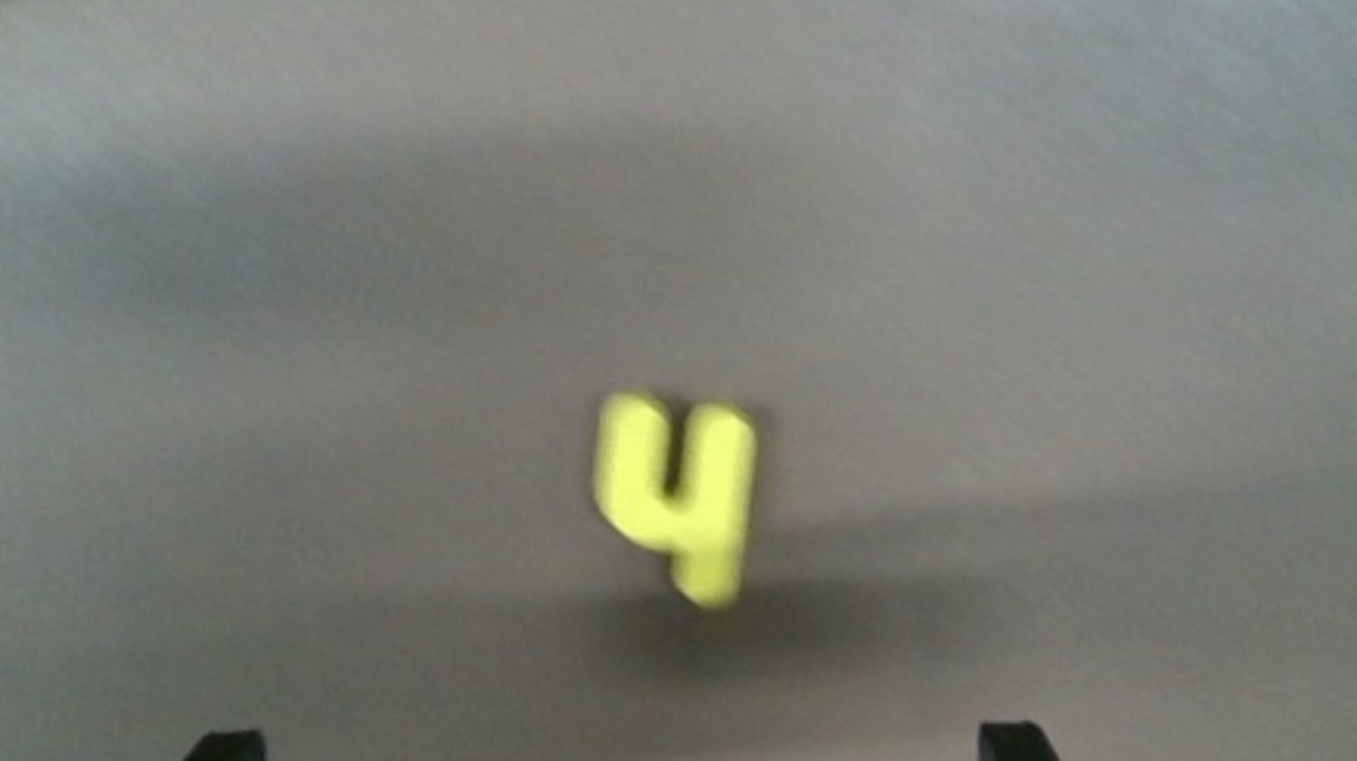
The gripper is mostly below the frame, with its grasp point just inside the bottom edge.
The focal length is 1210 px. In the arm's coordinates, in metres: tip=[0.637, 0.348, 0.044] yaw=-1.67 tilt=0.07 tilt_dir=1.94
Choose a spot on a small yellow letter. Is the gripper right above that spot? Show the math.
Small yellow letter: pixel (694, 526)
Where the gripper would land: (657, 611)
Error right in the image ~ 0.007 m
Error up in the image ~ 0.019 m
Image right, in the arm's axes = (cos(yaw), sin(yaw)) = (cos(-1.67), sin(-1.67)) = (-0.099, -0.995)
Image up, in the arm's axes = (-sin(yaw), cos(yaw)) = (0.995, -0.099)
Move = error right * image right + error up * image up = 0.007 * (-0.099, -0.995) + 0.019 * (0.995, -0.099) = (0.018, -0.009) m
New position = tip + move = (0.637, 0.348) + (0.018, -0.009) = (0.655, 0.339) m
Length of the move = sqrt(0.018**2 + (-0.009)**2) = 0.02012 m
Lined up (within 0.02 m)? 0.02012 >= 0.02, so no
